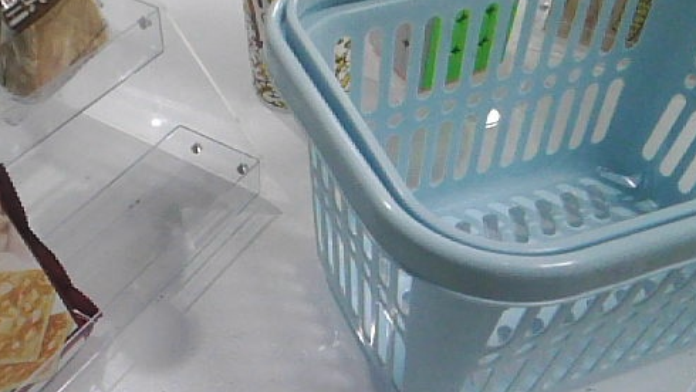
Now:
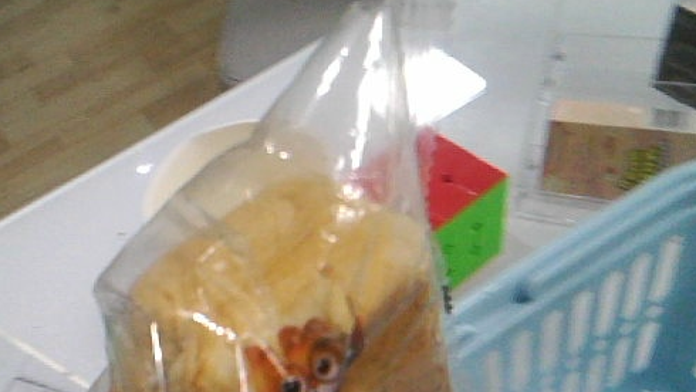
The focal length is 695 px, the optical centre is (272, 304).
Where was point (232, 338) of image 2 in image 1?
out of view
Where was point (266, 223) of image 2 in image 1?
out of view
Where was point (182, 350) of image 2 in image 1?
out of view
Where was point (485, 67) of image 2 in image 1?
out of view
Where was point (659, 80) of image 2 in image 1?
out of view
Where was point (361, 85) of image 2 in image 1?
out of view
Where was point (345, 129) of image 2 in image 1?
out of view
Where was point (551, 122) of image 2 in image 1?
out of view
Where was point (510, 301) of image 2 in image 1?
out of view
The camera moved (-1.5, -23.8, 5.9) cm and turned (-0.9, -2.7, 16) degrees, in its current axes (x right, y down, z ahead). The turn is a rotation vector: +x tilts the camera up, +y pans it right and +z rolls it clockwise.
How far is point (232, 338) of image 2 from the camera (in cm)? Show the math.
In image 1: out of view, so can't triangulate
Estimated depth ≈ 9.7 cm
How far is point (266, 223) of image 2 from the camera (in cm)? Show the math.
In image 1: out of view, so can't triangulate
Estimated depth ≈ 11.5 cm
